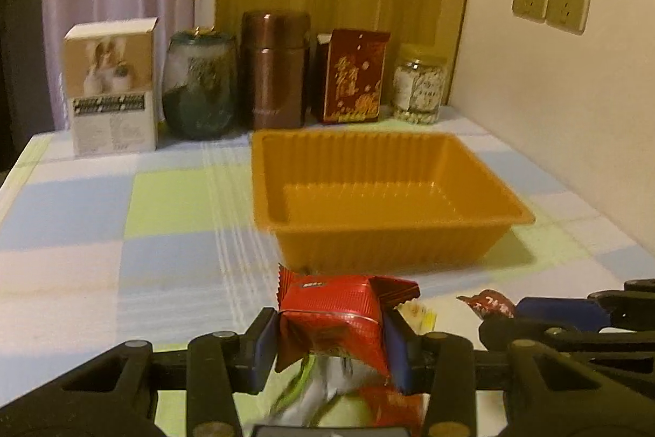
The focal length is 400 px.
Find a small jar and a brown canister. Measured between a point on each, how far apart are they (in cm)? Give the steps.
Small jar: at (422, 71), depth: about 67.4 cm
Brown canister: at (275, 42), depth: about 56.0 cm
Gap in the image plane: about 24.5 cm
Depth gap = 67.4 - 56.0 = 11.4 cm
Straight-line distance = sqrt(gap in the image plane^2 + depth gap^2) = sqrt(24.5^2 + 11.4^2) = 27.0 cm
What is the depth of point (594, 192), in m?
0.535
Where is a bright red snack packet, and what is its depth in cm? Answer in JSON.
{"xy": [326, 315], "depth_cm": 14.0}
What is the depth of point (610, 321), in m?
0.159
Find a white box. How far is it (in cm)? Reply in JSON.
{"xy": [107, 56], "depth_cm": 44.6}
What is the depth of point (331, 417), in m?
0.249
